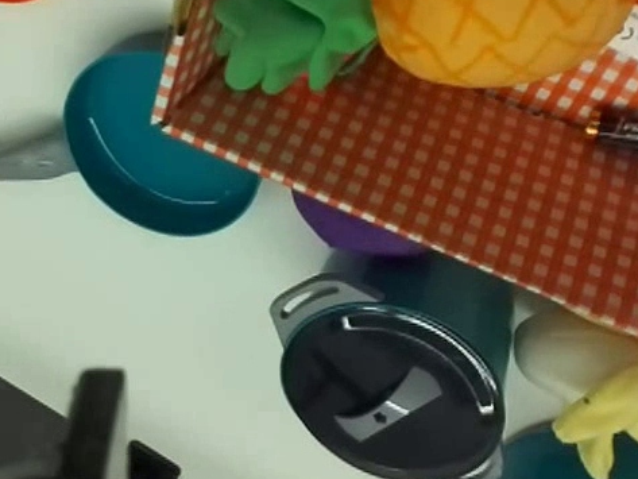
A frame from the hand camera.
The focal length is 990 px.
estimated 3D distance, the spot at pixel (x=387, y=262) to the spot at pixel (x=259, y=390): 184 mm
camera range to the spot at pixel (x=413, y=389): 488 mm
farthest of the spot at pixel (x=511, y=3) and the spot at pixel (x=157, y=297): The spot at pixel (x=157, y=297)
3D distance between the spot at pixel (x=511, y=3) and the spot at pixel (x=167, y=476): 482 mm
extra depth of the spot at pixel (x=259, y=390) over the spot at pixel (x=387, y=262): 144 mm
closer to viewer the spot at pixel (x=495, y=323) vs the spot at pixel (x=167, y=476): The spot at pixel (x=495, y=323)
Euclidean distance the spot at pixel (x=495, y=323) to the spot at pixel (x=157, y=297): 221 mm
